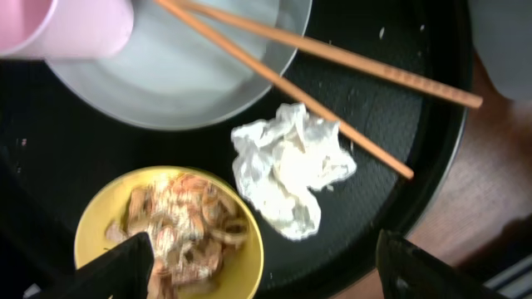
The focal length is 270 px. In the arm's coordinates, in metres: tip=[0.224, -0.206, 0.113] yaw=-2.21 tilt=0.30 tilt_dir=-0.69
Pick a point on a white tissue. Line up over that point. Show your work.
White tissue: pixel (293, 159)
Going straight down, the gripper lands at: (263, 184)
Offset right in the image ≈ 0.019 m
Offset up in the image ≈ 0.016 m
Image right, in the arm's axes = (cos(yaw), sin(yaw)) = (cos(-2.21), sin(-2.21)) = (-0.597, -0.803)
Image up, in the arm's axes = (-sin(yaw), cos(yaw)) = (0.803, -0.597)
Move = offset right * image right + offset up * image up = 0.019 * (-0.597, -0.803) + 0.016 * (0.803, -0.597) = (0.002, -0.025) m
New position = tip + move = (0.224, -0.206) + (0.002, -0.025) = (0.226, -0.231) m
Length of the move = sqrt(0.002^2 + (-0.025)^2) = 0.025 m
Lined up already (within 0.02 m)? 0.025 >= 0.02, so no
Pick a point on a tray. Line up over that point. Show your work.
Tray: pixel (69, 149)
Going straight down, the gripper lands at: (263, 184)
Offset right in the image ≈ -0.151 m
Offset up in the image ≈ 0.015 m
Image right, in the arm's axes = (cos(yaw), sin(yaw)) = (cos(-2.21), sin(-2.21)) = (-0.597, -0.803)
Image up, in the arm's axes = (-sin(yaw), cos(yaw)) = (0.803, -0.597)
Move = offset right * image right + offset up * image up = -0.151 * (-0.597, -0.803) + 0.015 * (0.803, -0.597) = (0.102, 0.112) m
New position = tip + move = (0.224, -0.206) + (0.102, 0.112) = (0.326, -0.094) m
Length of the move = sqrt(0.102^2 + 0.112^2) = 0.151 m
Lined up already (within 0.02 m)? 0.151 >= 0.02, so no
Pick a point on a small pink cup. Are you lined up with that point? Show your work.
Small pink cup: pixel (51, 28)
Going straight down, the gripper lands at: (263, 184)
Offset right in the image ≈ -0.091 m
Offset up in the image ≈ 0.081 m
Image right, in the arm's axes = (cos(yaw), sin(yaw)) = (cos(-2.21), sin(-2.21)) = (-0.597, -0.803)
Image up, in the arm's axes = (-sin(yaw), cos(yaw)) = (0.803, -0.597)
Move = offset right * image right + offset up * image up = -0.091 * (-0.597, -0.803) + 0.081 * (0.803, -0.597) = (0.119, 0.025) m
New position = tip + move = (0.224, -0.206) + (0.119, 0.025) = (0.343, -0.181) m
Length of the move = sqrt(0.119^2 + 0.025^2) = 0.122 m
Lined up (within 0.02 m)? 0.122 >= 0.02, so no
